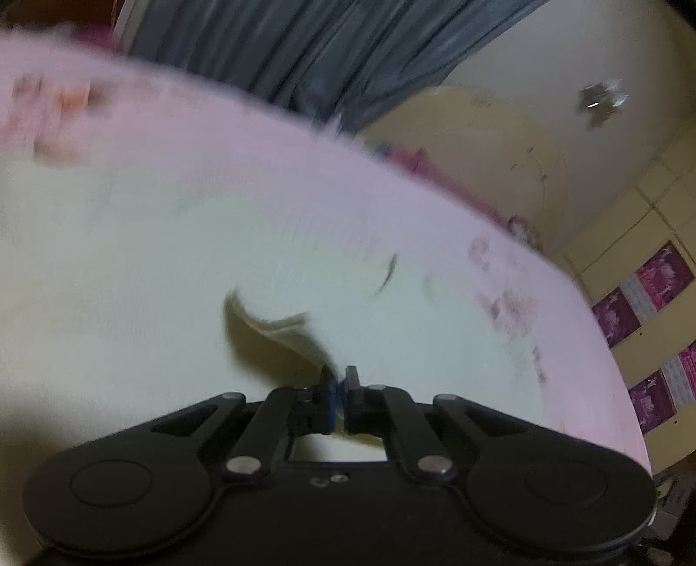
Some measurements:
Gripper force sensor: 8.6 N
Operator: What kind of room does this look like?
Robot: A bedroom
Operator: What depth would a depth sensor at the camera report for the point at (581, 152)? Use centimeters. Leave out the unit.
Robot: 158
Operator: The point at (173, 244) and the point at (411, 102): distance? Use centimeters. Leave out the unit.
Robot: 152
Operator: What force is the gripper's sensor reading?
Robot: 8.6 N
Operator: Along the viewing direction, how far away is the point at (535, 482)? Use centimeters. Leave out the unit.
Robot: 5
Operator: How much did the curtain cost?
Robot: I can't tell the curtain's price from a photo.
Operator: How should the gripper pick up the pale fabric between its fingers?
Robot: Pinch a raised fold gently and lift slowly so that the fabric doesn't snag or tear.
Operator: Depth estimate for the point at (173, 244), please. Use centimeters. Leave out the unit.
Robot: 17
